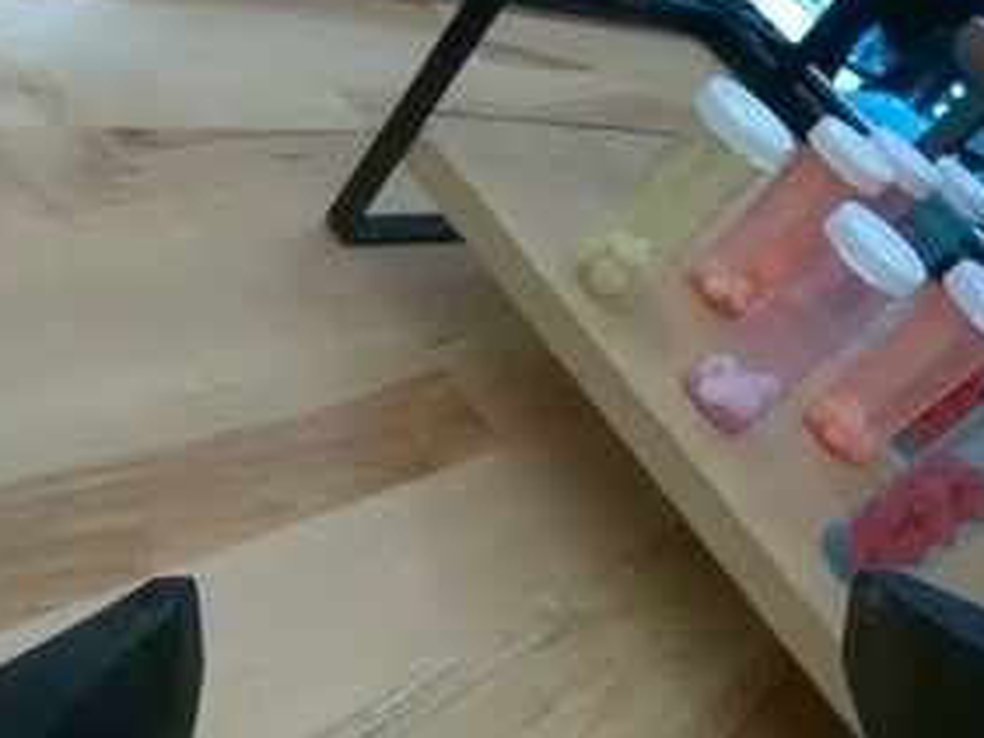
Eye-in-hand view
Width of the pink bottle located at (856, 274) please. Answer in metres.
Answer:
0.022 m
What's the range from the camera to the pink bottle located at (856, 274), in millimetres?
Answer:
268 mm
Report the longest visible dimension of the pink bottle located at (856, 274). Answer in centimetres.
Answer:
6.4 cm
